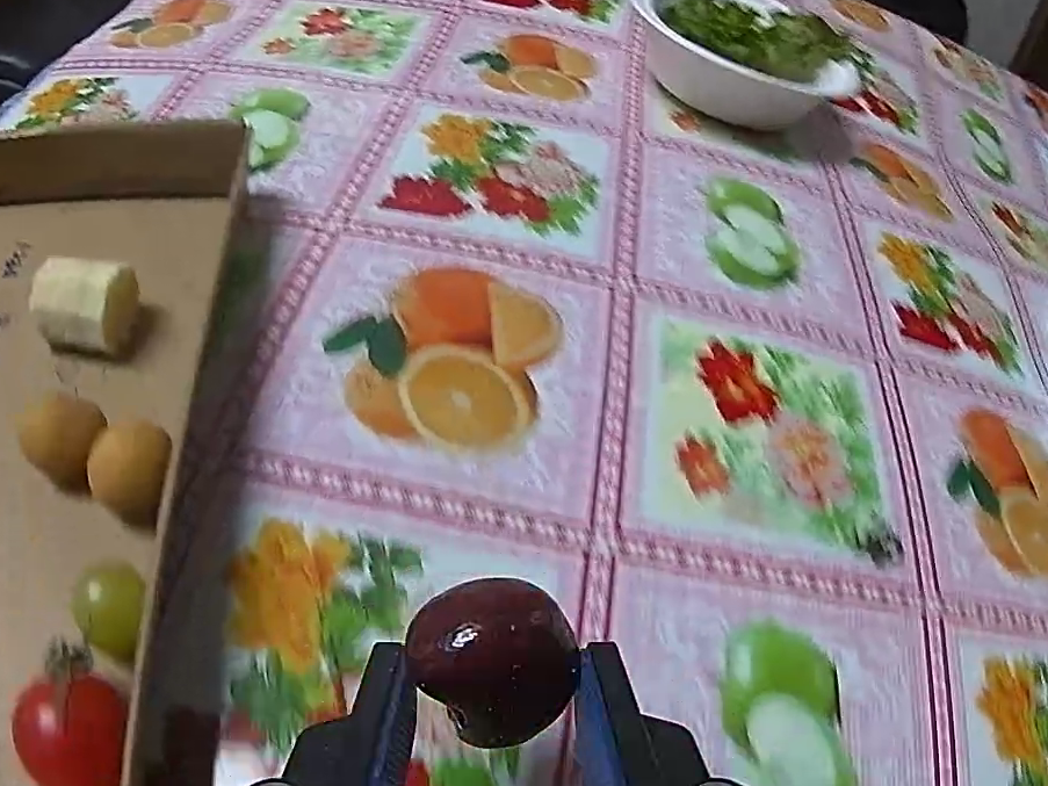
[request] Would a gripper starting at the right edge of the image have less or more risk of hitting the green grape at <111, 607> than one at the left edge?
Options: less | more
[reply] less
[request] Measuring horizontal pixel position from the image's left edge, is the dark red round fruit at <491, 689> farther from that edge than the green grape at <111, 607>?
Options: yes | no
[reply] yes
